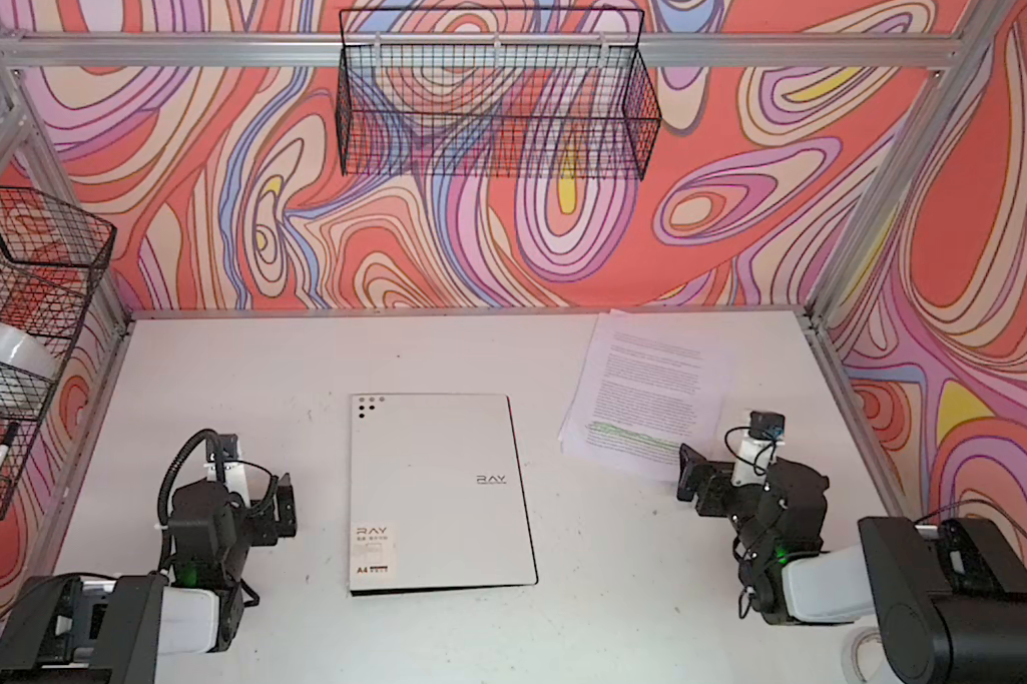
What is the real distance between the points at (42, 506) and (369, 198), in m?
0.65
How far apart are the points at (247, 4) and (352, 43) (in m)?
0.14
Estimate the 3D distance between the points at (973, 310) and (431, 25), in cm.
77.3
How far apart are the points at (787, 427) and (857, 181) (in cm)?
49.3
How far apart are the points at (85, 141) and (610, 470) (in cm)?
87.3
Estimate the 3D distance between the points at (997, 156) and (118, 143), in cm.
112.1
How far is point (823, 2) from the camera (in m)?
0.92
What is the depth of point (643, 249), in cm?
120.4
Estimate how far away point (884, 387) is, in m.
1.11
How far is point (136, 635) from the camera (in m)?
0.48
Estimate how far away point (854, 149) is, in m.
1.07
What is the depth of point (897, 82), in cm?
98.0
